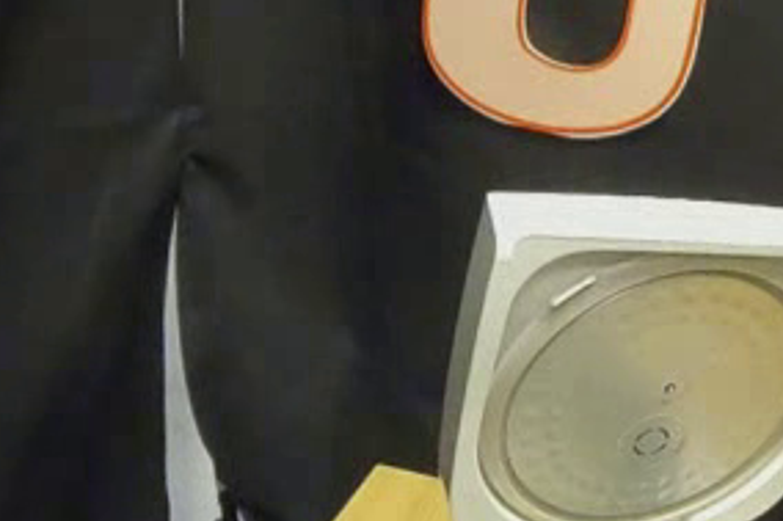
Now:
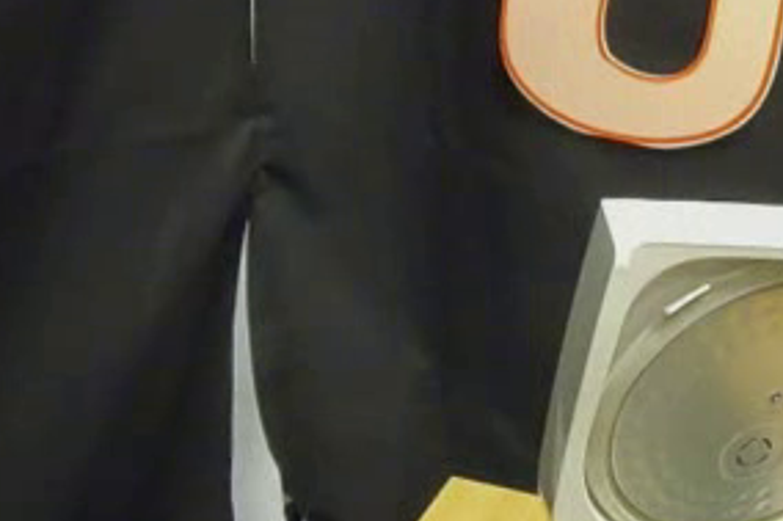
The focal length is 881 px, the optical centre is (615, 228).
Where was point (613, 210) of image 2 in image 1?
[498, 203]
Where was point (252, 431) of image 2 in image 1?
[184, 419]
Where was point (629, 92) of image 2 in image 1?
[548, 82]
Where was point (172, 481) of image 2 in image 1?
[106, 470]
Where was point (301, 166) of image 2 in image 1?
[228, 157]
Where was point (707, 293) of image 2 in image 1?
[593, 285]
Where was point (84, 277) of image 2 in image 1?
[13, 268]
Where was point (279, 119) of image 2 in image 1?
[206, 111]
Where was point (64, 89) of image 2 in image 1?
out of view
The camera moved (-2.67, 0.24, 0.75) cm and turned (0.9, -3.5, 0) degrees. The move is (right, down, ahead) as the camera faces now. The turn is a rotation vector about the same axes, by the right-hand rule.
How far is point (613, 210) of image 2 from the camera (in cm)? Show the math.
In image 1: (498, 203)
Lens distortion: small
With the camera's turn undone = (498, 203) rotated by (-0.9, 3.5, 0) degrees = (552, 217)
Shift in x = 552 - 613 = -61 px
Pixels from centre = 552 - 615 = -63 px
Depth = (focal length * move right - pixels from centre * move ahead) / shift = (881 * (-2.67) - (-63) * 0.75) / (-61) = (-2352.27 - (-47.25)) / (-61) = -2305.02 / (-61) = 37.8 cm
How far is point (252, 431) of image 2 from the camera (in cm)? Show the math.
In image 1: (184, 419)
Lens distortion: too large to triangulate
Depth ≈ 100.6 cm
